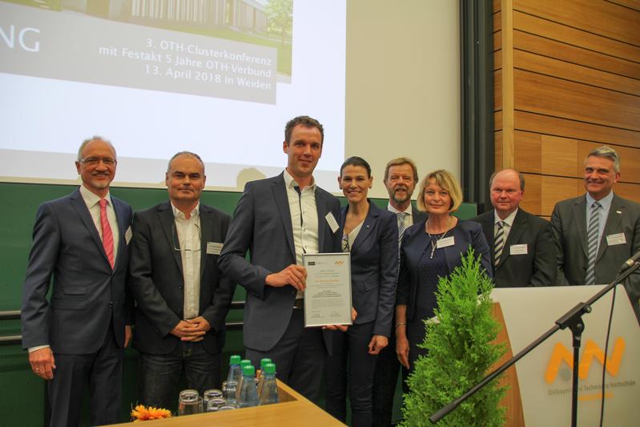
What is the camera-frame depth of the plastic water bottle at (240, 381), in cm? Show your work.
Opposite edges: (244, 359), (238, 399)
Physical size across the line of sight: about 11.4 cm
Size in pixels = sqrt((244 - 238)^2 + (399 - 359)^2) = 40 px
Focal length: about 480 px
Depth = focal length * physical size / size in pixels = 480 * 11.4 / 40 = 136.8 cm
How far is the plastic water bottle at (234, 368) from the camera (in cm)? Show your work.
Opposite edges: (236, 354), (233, 382)
Physical size across the line of sight: about 8.4 cm
Size in pixels = sqrt((236 - 233)^2 + (382 - 354)^2) = 28 px
Depth = focal length * physical size / size in pixels = 480 * 8.4 / 28 = 144.0 cm
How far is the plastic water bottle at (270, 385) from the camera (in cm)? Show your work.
Opposite edges: (266, 363), (270, 404)
Physical size across the line of sight: about 11.7 cm
Size in pixels = sqrt((270 - 266)^2 + (404 - 363)^2) = 41 px
Depth = focal length * physical size / size in pixels = 480 * 11.7 / 41 = 137.0 cm
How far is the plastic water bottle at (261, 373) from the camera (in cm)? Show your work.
Opposite edges: (271, 360), (258, 393)
Physical size across the line of sight: about 10.6 cm
Size in pixels = sqrt((271 - 258)^2 + (393 - 360)^2) = 35 px
Depth = focal length * physical size / size in pixels = 480 * 10.6 / 35 = 145.4 cm
